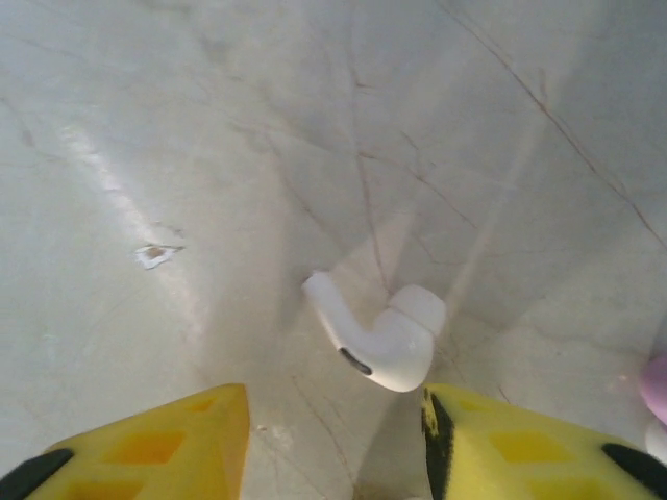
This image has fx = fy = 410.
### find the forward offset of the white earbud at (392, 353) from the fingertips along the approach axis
Approx. 0.7 centimetres

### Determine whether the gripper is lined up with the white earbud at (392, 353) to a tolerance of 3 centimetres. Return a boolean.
True

